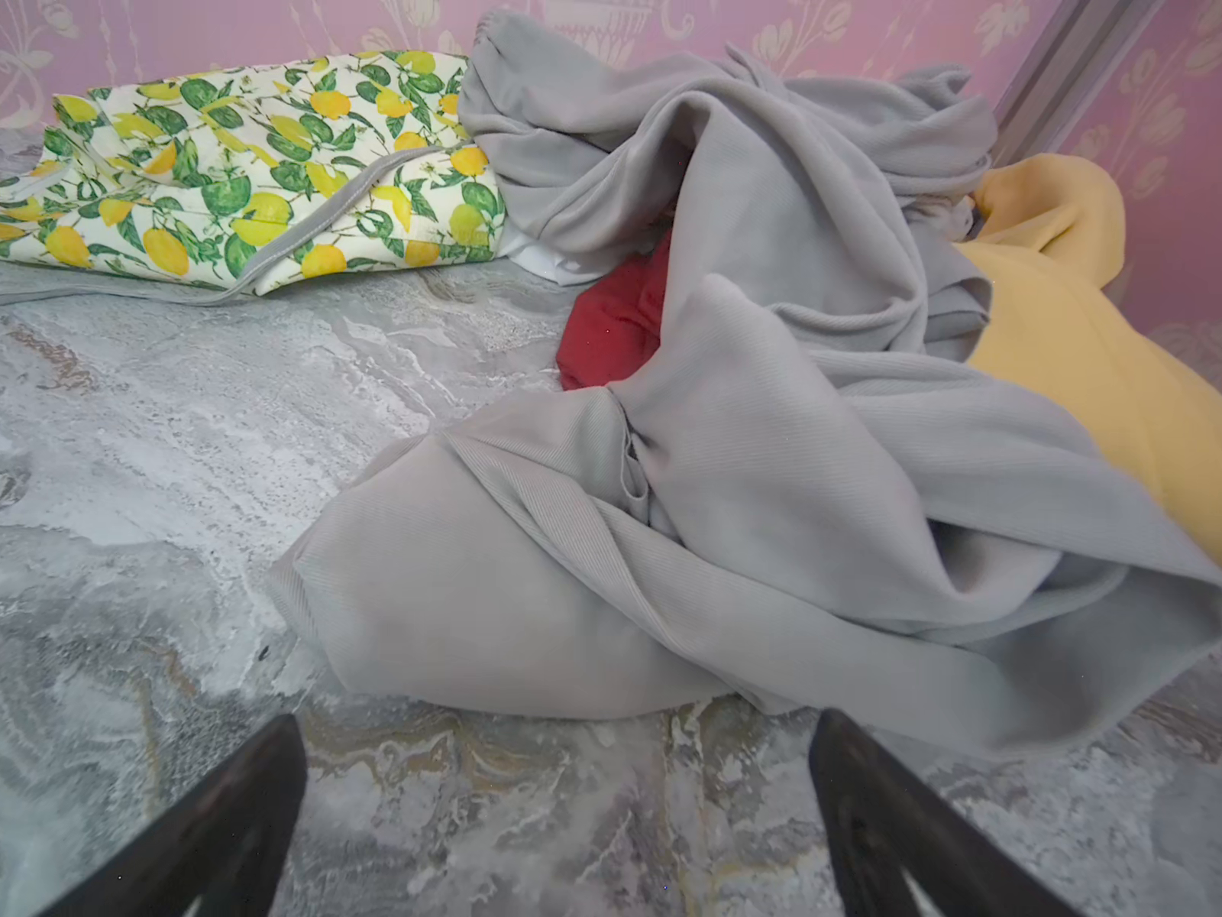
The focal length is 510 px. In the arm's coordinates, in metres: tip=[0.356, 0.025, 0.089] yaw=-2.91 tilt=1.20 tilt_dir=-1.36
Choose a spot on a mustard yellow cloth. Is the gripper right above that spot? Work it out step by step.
Mustard yellow cloth: pixel (1086, 358)
Going straight down, the gripper lands at: (532, 816)
Gap right in the picture ~ 0.177 m
Gap up in the picture ~ 0.105 m
Picture right, in the arm's axes = (cos(yaw), sin(yaw)) = (cos(-2.91), sin(-2.91)) = (-0.973, -0.230)
Picture up, in the arm's axes = (-sin(yaw), cos(yaw)) = (0.230, -0.973)
Move = gap right * picture right + gap up * picture up = 0.177 * (-0.973, -0.230) + 0.105 * (0.230, -0.973) = (-0.148, -0.143) m
New position = tip + move = (0.356, 0.025) + (-0.148, -0.143) = (0.208, -0.118) m
Distance to move = sqrt((-0.148)**2 + (-0.143)**2) = 0.206 m
Lined up (within 0.02 m)? 0.206 >= 0.02, so no
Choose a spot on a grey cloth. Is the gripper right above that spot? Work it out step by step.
Grey cloth: pixel (729, 516)
Going straight down, the gripper lands at: (532, 816)
Gap right in the picture ~ 0.056 m
Gap up in the picture ~ 0.062 m
Picture right, in the arm's axes = (cos(yaw), sin(yaw)) = (cos(-2.91), sin(-2.91)) = (-0.973, -0.230)
Picture up, in the arm's axes = (-sin(yaw), cos(yaw)) = (0.230, -0.973)
Move = gap right * picture right + gap up * picture up = 0.056 * (-0.973, -0.230) + 0.062 * (0.230, -0.973) = (-0.040, -0.073) m
New position = tip + move = (0.356, 0.025) + (-0.040, -0.073) = (0.316, -0.048) m
Distance to move = sqrt((-0.040)**2 + (-0.073)**2) = 0.083 m
Lined up (within 0.02 m)? 0.083 >= 0.02, so no
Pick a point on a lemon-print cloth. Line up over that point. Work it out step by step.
Lemon-print cloth: pixel (229, 182)
Going straight down, the gripper lands at: (532, 816)
Gap right in the picture ~ -0.157 m
Gap up in the picture ~ 0.237 m
Picture right, in the arm's axes = (cos(yaw), sin(yaw)) = (cos(-2.91), sin(-2.91)) = (-0.973, -0.230)
Picture up, in the arm's axes = (-sin(yaw), cos(yaw)) = (0.230, -0.973)
Move = gap right * picture right + gap up * picture up = -0.157 * (-0.973, -0.230) + 0.237 * (0.230, -0.973) = (0.207, -0.194) m
New position = tip + move = (0.356, 0.025) + (0.207, -0.194) = (0.563, -0.169) m
Distance to move = sqrt(0.207**2 + (-0.194)**2) = 0.284 m
Lined up before the move (within 0.02 m)? 0.284 >= 0.02, so no
